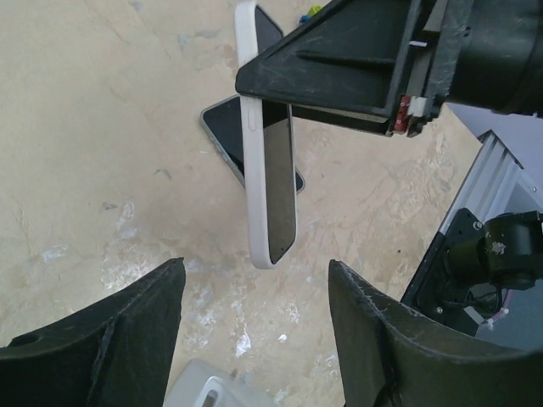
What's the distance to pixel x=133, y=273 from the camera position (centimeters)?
37.2 cm
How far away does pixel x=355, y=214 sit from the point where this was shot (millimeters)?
506 mm
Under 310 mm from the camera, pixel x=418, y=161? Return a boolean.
False
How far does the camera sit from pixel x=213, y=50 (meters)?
0.495 m
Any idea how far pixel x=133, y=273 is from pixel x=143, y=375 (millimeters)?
293 mm
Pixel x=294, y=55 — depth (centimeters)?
17.7 cm
